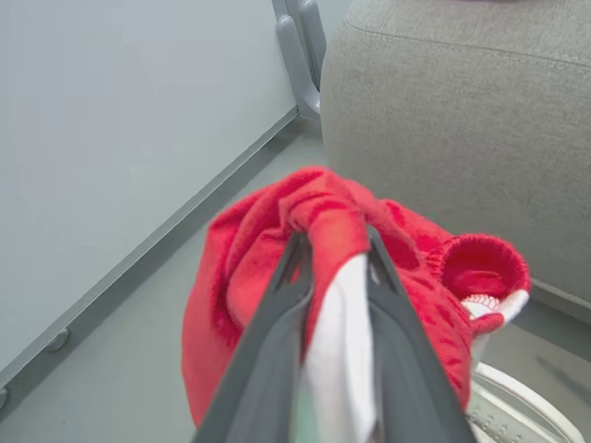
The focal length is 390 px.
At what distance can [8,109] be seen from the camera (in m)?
0.409

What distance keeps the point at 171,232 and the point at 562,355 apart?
0.615 metres

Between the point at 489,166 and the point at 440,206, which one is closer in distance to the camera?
the point at 489,166

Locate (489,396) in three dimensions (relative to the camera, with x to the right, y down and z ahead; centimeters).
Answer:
(16.2, 14.6, 30.7)

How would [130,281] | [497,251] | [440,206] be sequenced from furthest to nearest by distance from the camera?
[130,281]
[440,206]
[497,251]

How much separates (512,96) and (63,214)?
51.0cm

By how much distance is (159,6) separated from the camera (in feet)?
1.591

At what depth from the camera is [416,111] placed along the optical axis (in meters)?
0.333

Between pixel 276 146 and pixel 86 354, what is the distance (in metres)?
0.488

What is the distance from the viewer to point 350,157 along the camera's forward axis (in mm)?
433

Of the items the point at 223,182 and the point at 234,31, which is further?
the point at 223,182

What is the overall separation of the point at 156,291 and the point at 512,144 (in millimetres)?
543

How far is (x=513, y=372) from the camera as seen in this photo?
428mm

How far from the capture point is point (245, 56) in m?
0.613

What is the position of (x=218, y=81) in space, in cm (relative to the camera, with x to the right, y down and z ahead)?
(-11.6, -21.7, 59.4)

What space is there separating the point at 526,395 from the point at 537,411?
0.56 inches

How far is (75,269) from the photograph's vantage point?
53.3 cm

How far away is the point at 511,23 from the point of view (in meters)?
0.279

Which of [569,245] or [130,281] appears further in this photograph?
[130,281]

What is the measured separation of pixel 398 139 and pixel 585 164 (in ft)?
0.516

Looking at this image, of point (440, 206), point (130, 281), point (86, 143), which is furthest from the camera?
point (130, 281)

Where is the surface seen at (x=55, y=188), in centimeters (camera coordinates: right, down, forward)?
(-28.7, -4.0, 47.5)

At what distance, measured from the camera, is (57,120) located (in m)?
0.448
